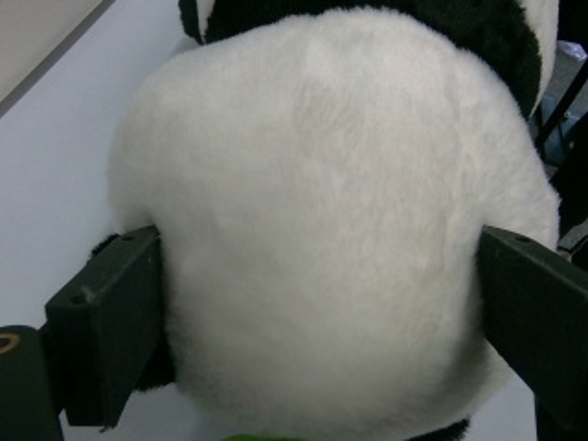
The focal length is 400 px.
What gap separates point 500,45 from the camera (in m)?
0.109

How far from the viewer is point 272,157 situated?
7.1 centimetres

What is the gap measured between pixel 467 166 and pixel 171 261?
0.206 feet

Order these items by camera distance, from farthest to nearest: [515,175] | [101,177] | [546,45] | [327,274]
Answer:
[101,177]
[546,45]
[515,175]
[327,274]

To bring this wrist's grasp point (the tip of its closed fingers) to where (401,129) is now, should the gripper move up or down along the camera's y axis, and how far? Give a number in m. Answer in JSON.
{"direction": "up", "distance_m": 0.025}

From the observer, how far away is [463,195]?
0.080 meters

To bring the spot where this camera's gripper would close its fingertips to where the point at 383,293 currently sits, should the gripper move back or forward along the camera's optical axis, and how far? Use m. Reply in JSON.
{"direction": "back", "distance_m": 0.044}

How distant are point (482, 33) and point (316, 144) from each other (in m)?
0.069

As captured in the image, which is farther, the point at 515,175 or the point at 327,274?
the point at 515,175

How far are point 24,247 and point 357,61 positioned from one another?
0.555 ft

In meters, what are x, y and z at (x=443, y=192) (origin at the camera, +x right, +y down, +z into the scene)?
(0.029, -0.005, 0.077)

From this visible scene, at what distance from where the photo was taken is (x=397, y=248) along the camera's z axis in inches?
2.82

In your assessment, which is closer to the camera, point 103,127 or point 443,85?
point 443,85

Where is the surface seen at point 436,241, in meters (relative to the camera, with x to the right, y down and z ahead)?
(0.027, 0.004, 0.075)

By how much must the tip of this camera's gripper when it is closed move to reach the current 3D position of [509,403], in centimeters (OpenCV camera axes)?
(8.8, 7.2, 6.1)

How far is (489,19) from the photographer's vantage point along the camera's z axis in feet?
0.352

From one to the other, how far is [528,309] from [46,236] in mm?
188

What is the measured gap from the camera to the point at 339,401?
0.240ft

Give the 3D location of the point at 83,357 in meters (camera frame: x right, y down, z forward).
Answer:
(-0.033, 0.022, 0.061)

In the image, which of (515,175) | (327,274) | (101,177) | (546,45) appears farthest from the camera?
(101,177)

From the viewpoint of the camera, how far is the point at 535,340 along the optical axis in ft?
0.220

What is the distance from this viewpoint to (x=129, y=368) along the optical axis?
71 mm

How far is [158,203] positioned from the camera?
0.079 meters

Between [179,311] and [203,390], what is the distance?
17mm

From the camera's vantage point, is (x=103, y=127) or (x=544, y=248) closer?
(x=544, y=248)

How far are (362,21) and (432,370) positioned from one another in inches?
2.87

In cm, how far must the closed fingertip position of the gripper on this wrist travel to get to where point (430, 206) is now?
4.4
